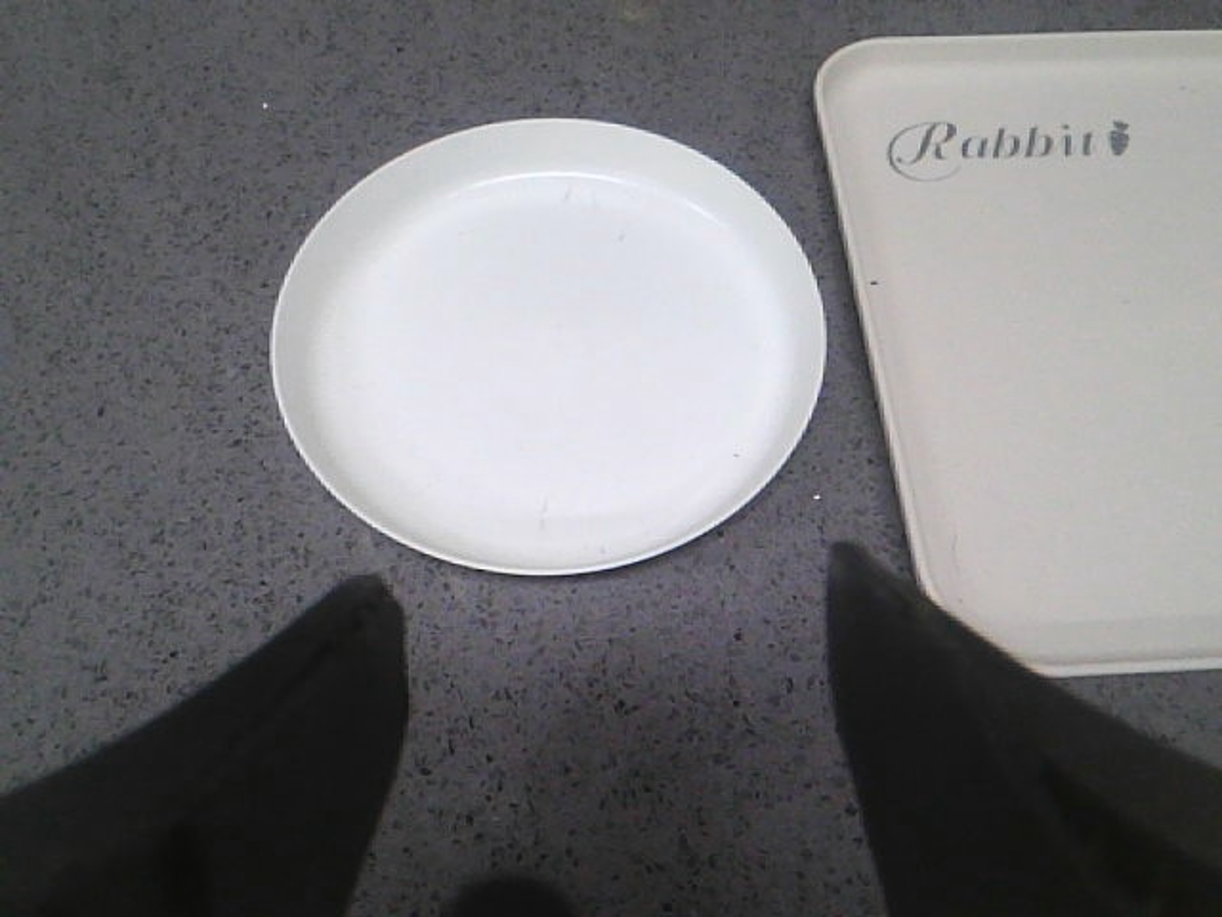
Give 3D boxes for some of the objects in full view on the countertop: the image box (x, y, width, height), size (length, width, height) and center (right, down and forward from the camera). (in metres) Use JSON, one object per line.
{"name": "white round plate", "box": [271, 120, 554, 455], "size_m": [0.179, 0.177, 0.016], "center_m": [-0.022, -0.047, 0.326]}

